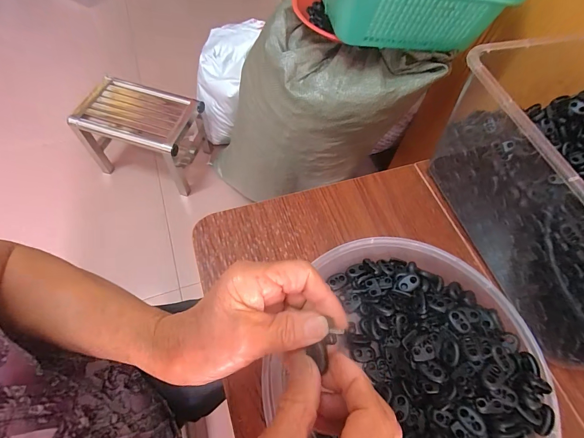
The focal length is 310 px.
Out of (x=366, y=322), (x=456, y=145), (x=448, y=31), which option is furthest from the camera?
(x=448, y=31)

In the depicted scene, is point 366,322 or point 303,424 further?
point 366,322

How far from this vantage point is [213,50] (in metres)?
0.858

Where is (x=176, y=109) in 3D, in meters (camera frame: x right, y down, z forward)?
(-0.304, -0.287, 0.821)

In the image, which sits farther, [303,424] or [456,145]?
[456,145]

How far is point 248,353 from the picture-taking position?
183mm

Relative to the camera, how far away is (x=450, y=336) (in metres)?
0.264

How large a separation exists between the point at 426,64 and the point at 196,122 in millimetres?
705

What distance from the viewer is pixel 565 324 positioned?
264mm

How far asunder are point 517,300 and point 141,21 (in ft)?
6.506

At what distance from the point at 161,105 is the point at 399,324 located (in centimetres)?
82.8

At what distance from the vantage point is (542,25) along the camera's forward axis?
0.471 metres

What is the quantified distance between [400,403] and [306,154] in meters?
0.455

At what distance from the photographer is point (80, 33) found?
144.0 cm

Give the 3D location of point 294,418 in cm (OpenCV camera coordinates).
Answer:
(0.1, 10.9, 17.1)

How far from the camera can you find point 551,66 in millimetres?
485

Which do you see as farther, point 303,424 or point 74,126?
point 74,126

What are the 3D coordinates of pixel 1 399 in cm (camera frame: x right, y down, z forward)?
(-17.2, 10.7, 18.6)

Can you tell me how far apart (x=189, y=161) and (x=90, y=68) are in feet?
3.437

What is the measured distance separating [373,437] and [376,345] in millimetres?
140

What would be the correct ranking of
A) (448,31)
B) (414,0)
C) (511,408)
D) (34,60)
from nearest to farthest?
(511,408) < (414,0) < (448,31) < (34,60)

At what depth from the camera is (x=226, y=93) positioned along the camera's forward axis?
81.5cm

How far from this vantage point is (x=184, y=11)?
167.3 cm
